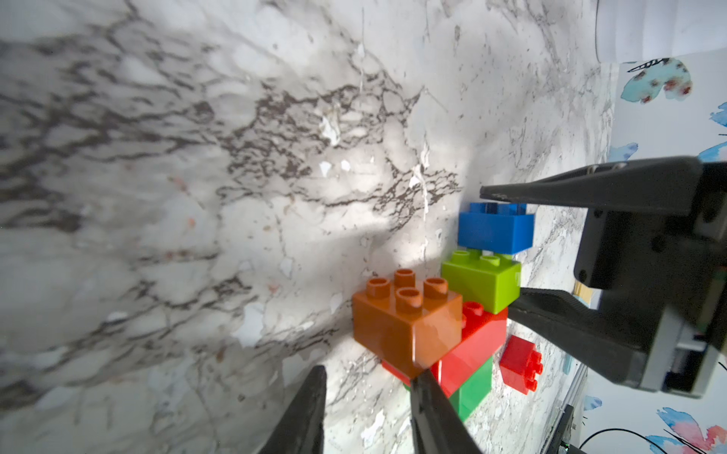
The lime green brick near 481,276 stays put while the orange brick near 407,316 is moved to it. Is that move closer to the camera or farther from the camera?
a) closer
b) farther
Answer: b)
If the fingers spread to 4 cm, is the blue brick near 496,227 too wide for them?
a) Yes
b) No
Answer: b)
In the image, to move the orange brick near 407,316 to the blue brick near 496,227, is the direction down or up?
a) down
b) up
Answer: b)
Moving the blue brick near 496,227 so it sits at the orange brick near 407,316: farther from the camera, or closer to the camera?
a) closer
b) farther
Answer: a)
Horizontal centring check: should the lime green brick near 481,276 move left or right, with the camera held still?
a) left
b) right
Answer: a)
